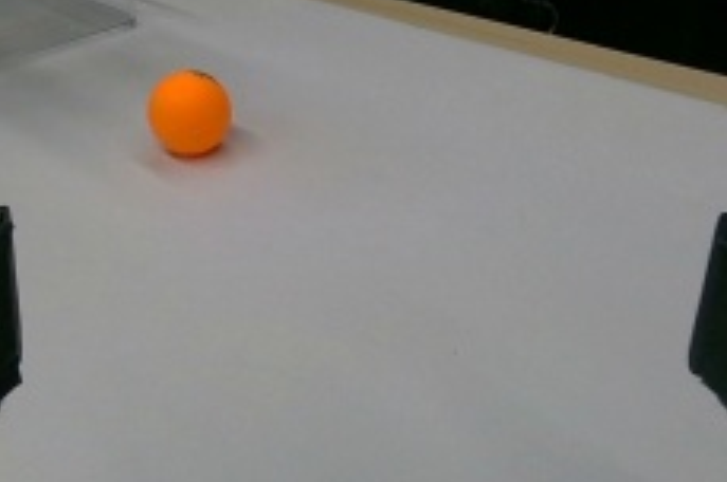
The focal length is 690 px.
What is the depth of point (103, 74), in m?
0.43
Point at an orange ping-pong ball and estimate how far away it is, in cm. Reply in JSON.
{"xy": [188, 112], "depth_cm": 31.9}
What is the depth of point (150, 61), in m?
0.45
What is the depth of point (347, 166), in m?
0.33
